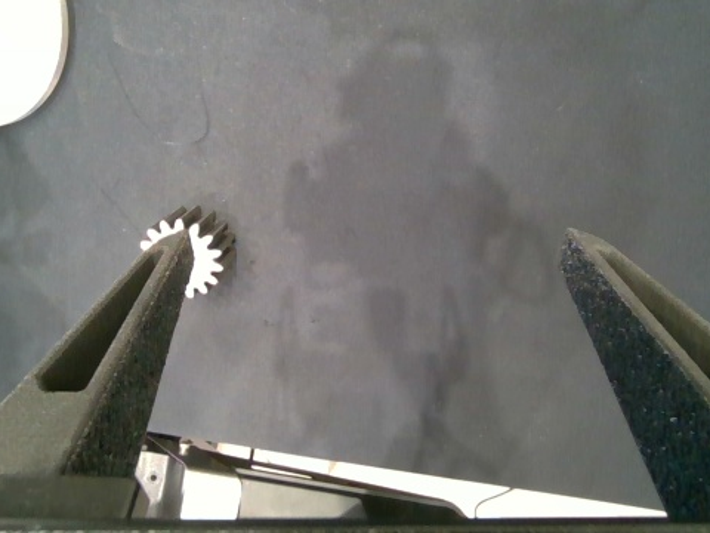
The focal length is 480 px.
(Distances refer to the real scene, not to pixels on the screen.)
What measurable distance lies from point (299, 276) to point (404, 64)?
142mm

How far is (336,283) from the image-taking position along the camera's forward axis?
315 mm

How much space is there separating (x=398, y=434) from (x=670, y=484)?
28.7cm

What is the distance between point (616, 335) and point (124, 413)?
0.10 m

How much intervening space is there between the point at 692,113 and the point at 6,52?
38.2 centimetres

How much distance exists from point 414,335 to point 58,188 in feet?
0.83

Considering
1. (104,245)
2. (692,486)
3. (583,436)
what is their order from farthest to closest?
(583,436), (104,245), (692,486)

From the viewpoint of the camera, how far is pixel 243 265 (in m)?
0.31

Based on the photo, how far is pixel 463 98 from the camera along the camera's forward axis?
0.879 feet

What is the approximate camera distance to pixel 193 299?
1.066ft

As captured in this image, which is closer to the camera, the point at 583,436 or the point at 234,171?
the point at 234,171

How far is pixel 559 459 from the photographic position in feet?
1.18

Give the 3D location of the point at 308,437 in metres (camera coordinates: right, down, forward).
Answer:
(-0.036, 0.131, 0.365)

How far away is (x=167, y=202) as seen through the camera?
0.980ft

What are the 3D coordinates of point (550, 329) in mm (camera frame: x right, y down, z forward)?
(127, 41, 320)

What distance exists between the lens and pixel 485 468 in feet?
1.20

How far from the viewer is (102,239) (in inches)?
12.24

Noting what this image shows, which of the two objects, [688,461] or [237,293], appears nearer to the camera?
[688,461]

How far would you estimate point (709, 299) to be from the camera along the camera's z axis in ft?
1.00

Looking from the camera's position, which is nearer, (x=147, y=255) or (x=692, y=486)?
(x=692, y=486)

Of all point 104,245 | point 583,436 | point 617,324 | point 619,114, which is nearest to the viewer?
point 617,324

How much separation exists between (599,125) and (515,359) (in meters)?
0.15

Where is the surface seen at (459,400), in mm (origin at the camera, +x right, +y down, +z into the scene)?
(73, 95, 344)
